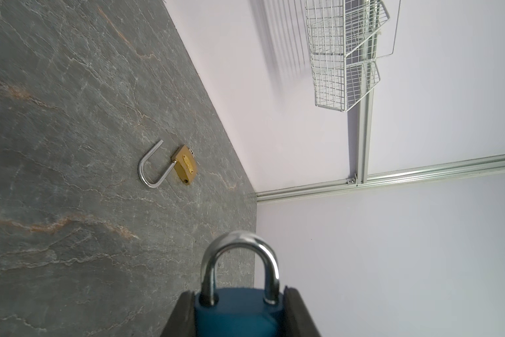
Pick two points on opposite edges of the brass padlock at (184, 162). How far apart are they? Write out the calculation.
True size ~ 6.0 cm
Edge pixels: (179, 148), (191, 181)
Size in the image = sqrt((191 - 179)**2 + (181 - 148)**2) = 35 px
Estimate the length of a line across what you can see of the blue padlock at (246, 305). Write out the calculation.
True size ~ 3.4 cm
Edge pixels: (194, 305), (282, 305)
Size in the image = 282 - 194 = 88 px
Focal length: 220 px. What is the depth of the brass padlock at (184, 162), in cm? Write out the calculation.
Distance = focal length * true size / size in the image = 220 * 6.0 / 35 = 37.7 cm
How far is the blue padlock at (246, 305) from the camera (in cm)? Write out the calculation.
Distance = focal length * true size / size in the image = 220 * 3.4 / 88 = 8.5 cm
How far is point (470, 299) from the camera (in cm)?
56.2
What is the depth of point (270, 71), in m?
0.570
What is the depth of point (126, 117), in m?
0.308
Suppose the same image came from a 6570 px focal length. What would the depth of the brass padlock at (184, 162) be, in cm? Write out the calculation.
Distance = focal length * true size / size in the image = 6570 * 6.0 / 35 = 1126.3 cm
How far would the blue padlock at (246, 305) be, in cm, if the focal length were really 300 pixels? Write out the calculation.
Distance = focal length * true size / size in the image = 300 * 3.4 / 88 = 11.6 cm
